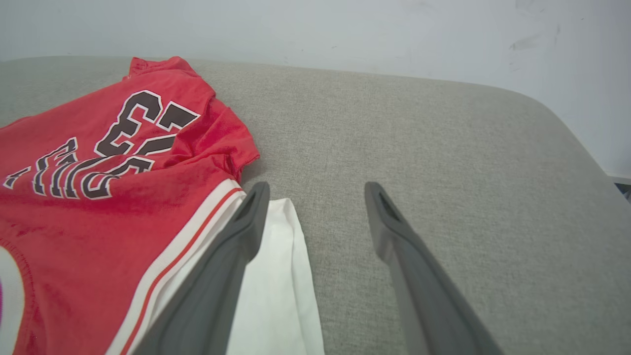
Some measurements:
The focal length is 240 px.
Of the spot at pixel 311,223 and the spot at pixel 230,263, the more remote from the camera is the spot at pixel 311,223.
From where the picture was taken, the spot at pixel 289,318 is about 6 inches away.
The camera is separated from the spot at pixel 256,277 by 6 inches.
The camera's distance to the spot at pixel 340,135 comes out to 10 inches.
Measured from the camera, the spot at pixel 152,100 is 10 inches away.
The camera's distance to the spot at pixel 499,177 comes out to 9 inches.
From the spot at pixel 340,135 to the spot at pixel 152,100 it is 8 inches.
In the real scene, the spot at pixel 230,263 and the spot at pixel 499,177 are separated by 10 inches, point to point.
